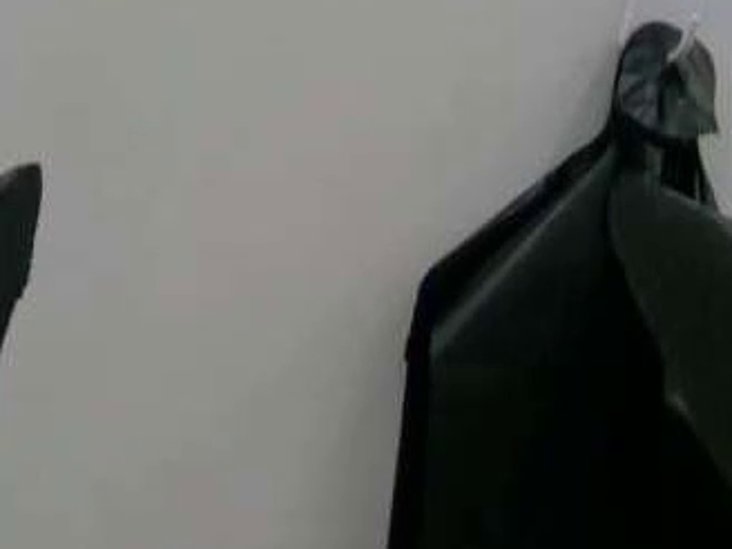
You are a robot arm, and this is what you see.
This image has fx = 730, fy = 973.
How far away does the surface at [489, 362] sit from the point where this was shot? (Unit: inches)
19.5 in
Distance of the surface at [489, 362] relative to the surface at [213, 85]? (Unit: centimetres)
22.7 cm
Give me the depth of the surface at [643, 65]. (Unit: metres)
0.498 m
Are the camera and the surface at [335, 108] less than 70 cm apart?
Yes
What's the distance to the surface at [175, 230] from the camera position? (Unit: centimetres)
47.9 cm
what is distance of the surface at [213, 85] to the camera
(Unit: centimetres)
46.7 cm
